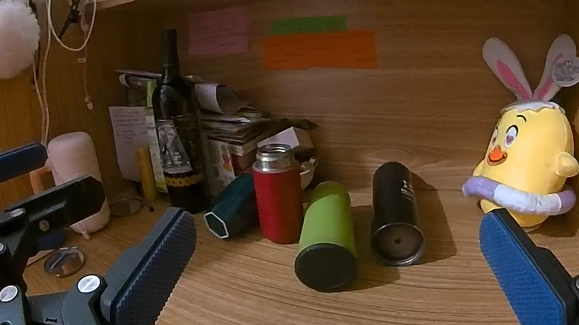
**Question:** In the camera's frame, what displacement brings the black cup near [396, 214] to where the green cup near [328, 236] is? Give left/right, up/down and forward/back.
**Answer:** 79 mm left, 10 mm down and 45 mm back

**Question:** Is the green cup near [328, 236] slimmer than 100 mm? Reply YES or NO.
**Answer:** YES

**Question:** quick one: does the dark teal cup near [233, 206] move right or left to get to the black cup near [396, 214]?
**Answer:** right

